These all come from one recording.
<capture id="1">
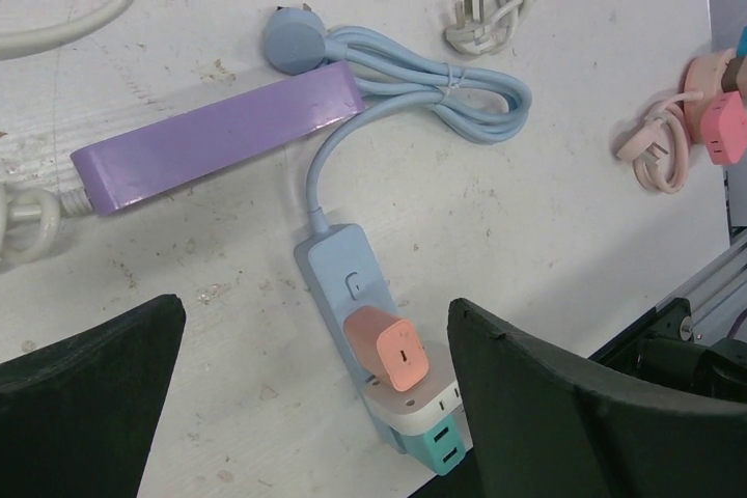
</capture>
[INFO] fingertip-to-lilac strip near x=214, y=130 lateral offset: Left: 5.4 centimetres.
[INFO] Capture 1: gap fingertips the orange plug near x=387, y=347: 12.4 centimetres.
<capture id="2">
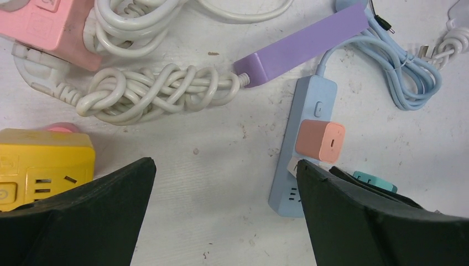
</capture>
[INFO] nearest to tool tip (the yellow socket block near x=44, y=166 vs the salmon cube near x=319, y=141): The yellow socket block.
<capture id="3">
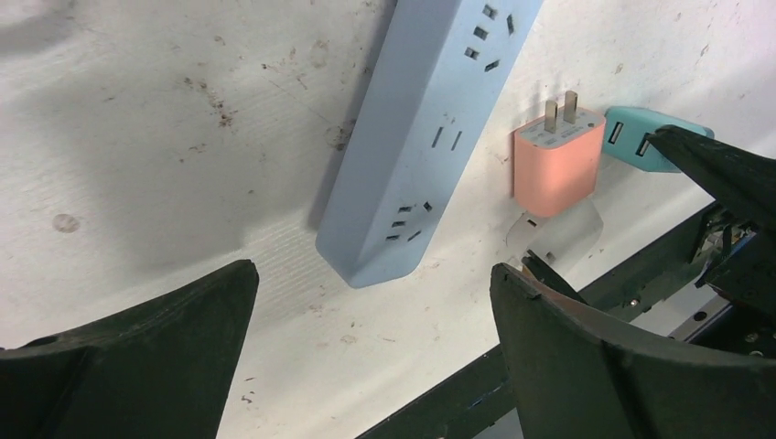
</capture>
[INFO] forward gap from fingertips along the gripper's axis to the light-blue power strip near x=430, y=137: 2.9 centimetres.
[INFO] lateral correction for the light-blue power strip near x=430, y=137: Right.
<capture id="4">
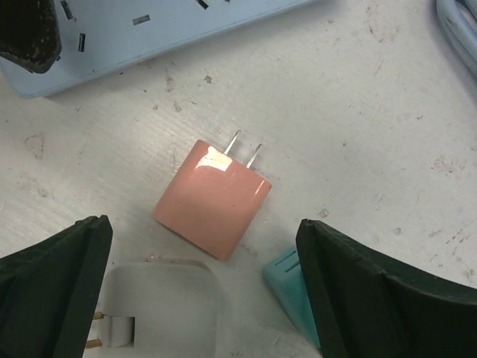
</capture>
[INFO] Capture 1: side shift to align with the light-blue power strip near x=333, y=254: Right: 0.6 centimetres.
